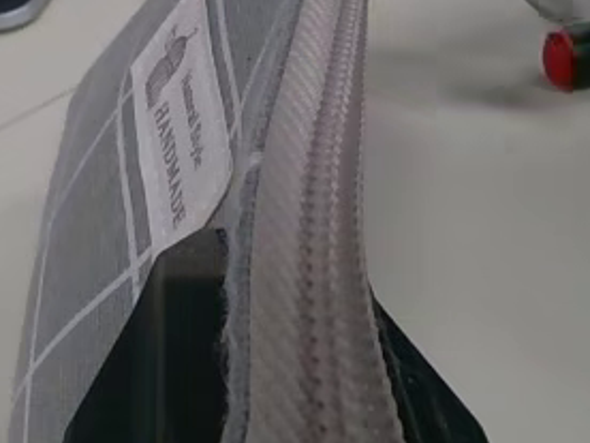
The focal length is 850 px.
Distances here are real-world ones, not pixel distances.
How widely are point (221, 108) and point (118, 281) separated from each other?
0.032 m

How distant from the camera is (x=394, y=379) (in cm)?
6.8

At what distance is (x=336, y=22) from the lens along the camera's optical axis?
0.093 meters

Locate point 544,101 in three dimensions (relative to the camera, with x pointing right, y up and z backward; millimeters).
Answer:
(67, 33, -243)

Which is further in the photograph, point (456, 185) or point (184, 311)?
point (456, 185)

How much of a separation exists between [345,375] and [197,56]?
0.278ft

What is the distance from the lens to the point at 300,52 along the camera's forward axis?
0.088 m

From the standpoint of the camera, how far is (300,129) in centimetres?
8.0

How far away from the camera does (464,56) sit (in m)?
0.273

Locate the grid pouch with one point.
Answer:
(216, 167)

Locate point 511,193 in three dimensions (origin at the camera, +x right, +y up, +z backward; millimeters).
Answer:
(51, 7, -212)

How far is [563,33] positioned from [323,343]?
0.203m

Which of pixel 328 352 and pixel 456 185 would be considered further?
pixel 456 185

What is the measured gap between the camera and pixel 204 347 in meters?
0.069

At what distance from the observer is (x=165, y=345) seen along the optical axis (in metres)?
0.069

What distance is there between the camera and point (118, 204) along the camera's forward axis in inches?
5.51

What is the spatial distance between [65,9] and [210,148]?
1.021 ft
